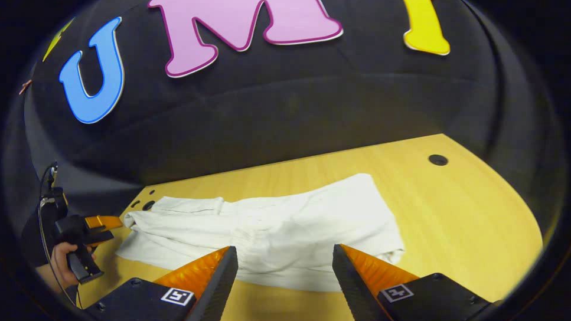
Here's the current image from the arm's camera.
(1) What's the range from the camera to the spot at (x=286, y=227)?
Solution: 301mm
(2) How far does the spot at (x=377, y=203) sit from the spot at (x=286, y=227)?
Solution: 168mm
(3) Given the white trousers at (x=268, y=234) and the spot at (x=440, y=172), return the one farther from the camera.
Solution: The spot at (x=440, y=172)
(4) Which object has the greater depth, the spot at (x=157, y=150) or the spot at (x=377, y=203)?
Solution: The spot at (x=157, y=150)
